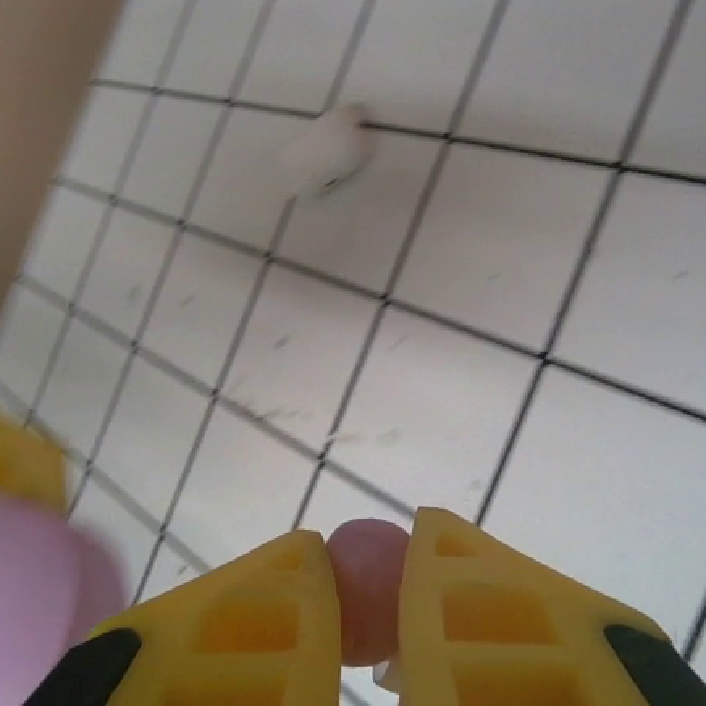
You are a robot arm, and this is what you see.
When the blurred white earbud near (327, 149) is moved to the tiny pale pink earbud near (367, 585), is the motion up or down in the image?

down

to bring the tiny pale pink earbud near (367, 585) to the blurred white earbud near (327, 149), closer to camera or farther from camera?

farther

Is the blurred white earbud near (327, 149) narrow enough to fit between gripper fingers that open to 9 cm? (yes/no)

Yes.

